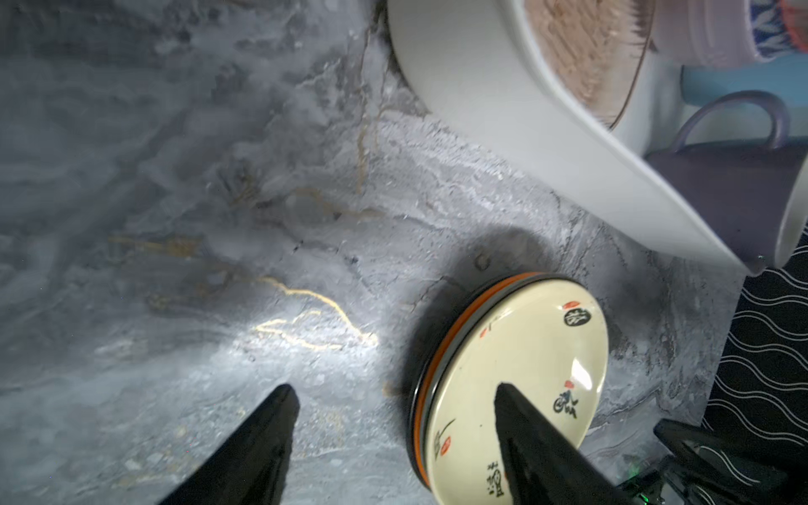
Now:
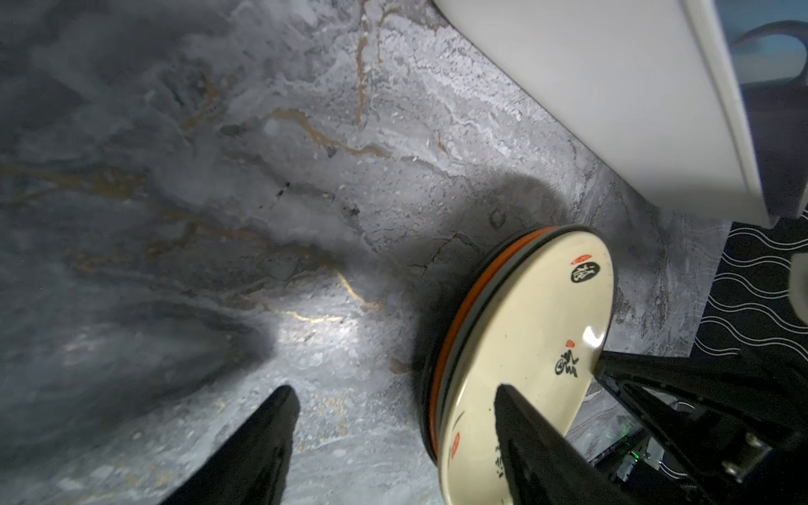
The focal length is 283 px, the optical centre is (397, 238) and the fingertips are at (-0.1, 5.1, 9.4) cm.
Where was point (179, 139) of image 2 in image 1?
[226, 213]
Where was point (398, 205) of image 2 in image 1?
[391, 254]
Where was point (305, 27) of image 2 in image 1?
[320, 128]
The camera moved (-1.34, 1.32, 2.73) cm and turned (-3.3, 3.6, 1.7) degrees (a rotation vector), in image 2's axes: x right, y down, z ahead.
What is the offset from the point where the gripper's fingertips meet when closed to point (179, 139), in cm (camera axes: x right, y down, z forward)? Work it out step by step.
Same point in image 1: (226, 213)
Lens distortion: small
Corrected for the turn = (226, 213) rotated by (3.3, -3.6, -1.7) degrees = (199, 201)
Parallax in y = 201 - 139 = 62 px
Pixels from centre = 201 - 238 = -37 px
Depth = (focal length × move down - pixels from centre × move ahead) / parallax = (283 × 1.32 - (-37) × 2.73) / 62 = (373.56 - (-101.01)) / 62 = 474.57 / 62 = 7.7 cm
Right of the camera ≈ -5.9 cm
Down from the camera ≈ -2.5 cm
From the fingertips = (right, down, depth) - fingertips = (-5.9, -2.5, 7.7) - (-0.1, 5.1, 9.4) = (-5.8, -7.6, -1.7) cm
Between the fingers? no
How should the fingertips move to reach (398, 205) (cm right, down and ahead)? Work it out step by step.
Same point in image 1: (391, 254)
Lens distortion: small, but non-square pixels can throw off triangulation
Estimated depth ≈ 12.6 cm
Right of the camera = (x - centre x) × depth / focal length = (398 - 397) × 12.6 / 283 = 0.0 cm
Down from the camera = (y - centre y) × depth / focal length = (205 - 238) × 12.6 / 283 = -1.5 cm
From the fingertips = (right, down, depth) - fingertips = (0.0, -1.5, 12.6) - (-0.1, 5.1, 9.4) = (0.1, -6.6, 3.2) cm
Between the fingers? no
